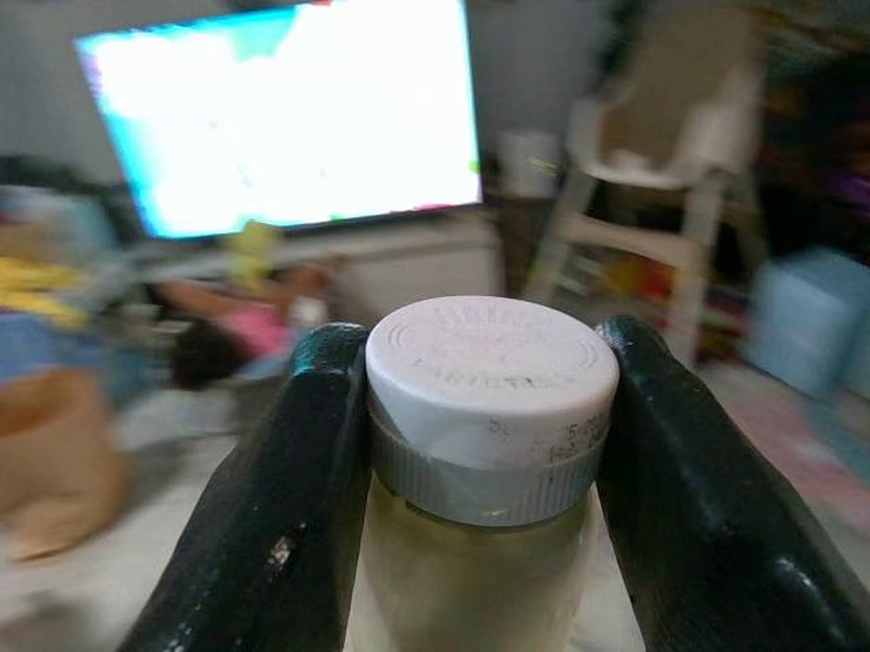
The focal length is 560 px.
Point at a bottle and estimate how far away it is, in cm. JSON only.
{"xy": [491, 390], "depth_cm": 7.0}
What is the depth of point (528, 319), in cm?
9.5
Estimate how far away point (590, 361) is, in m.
0.080
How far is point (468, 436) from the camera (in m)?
0.067
